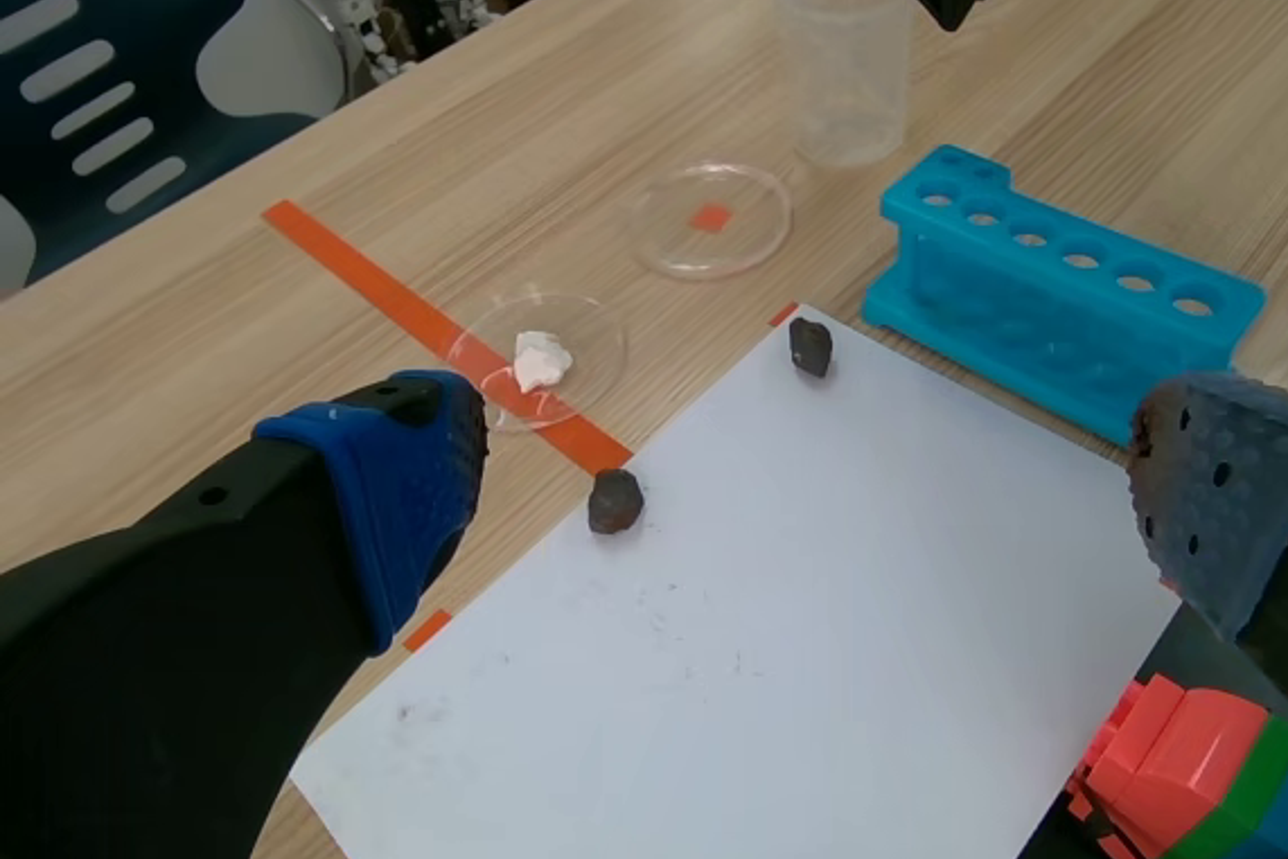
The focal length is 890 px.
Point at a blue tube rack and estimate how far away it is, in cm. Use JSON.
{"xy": [1054, 305], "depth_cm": 36.0}
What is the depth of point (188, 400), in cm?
45.0
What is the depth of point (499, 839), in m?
0.296
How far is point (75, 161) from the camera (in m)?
1.050
